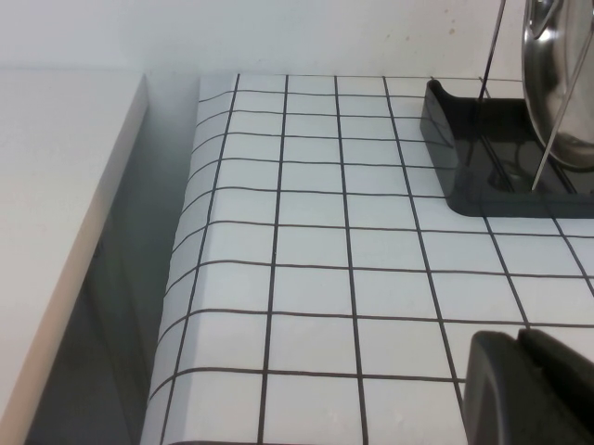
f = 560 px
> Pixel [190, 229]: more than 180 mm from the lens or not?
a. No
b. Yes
b. Yes
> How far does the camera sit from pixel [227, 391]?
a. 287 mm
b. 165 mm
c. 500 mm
a. 287 mm
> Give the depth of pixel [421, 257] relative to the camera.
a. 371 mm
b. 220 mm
a. 371 mm
